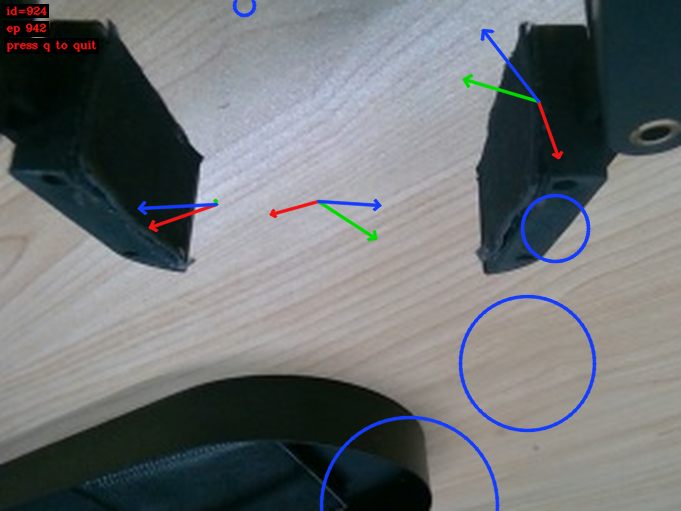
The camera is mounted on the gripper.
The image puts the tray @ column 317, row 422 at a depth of 22.1cm.
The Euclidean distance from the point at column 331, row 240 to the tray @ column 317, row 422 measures 8.5cm.
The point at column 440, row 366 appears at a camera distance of 23.2cm.
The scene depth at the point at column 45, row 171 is 7.1cm.
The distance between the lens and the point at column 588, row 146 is 6.8cm.
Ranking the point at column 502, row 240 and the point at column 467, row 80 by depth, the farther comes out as the point at column 467, row 80.
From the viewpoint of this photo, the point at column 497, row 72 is 13.7cm away.
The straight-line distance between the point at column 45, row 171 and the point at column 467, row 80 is 10.4cm.
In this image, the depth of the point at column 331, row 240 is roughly 17.9cm.
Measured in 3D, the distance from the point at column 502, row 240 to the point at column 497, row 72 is 6.9cm.
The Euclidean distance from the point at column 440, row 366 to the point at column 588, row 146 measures 17.6cm.
